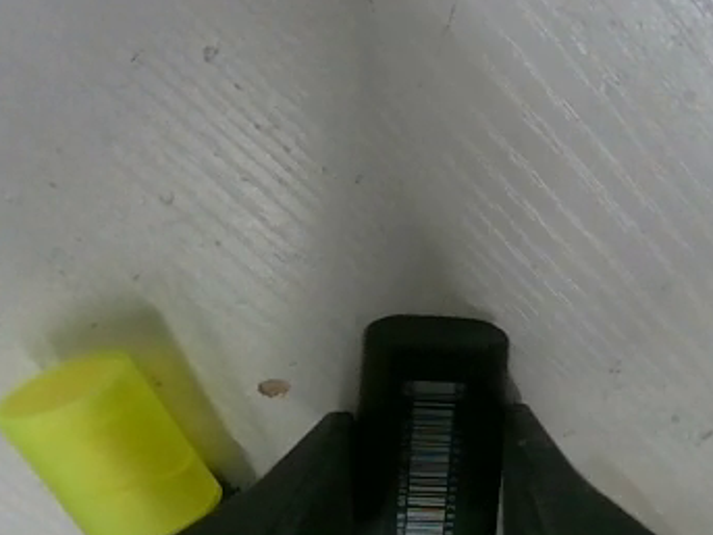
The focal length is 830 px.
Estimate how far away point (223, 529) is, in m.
0.091
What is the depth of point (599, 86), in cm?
11.7
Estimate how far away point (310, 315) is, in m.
0.138
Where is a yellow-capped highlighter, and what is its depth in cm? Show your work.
Location: (88, 421)
Opposite edges: (52, 492), (167, 412)
Apparent span = √((167 - 52)² + (492 - 412)²) = 140 px
Real span ≈ 2.4 cm
Depth = focal length × real span / apparent span = 830 × 2.4 / 140 = 14.2 cm
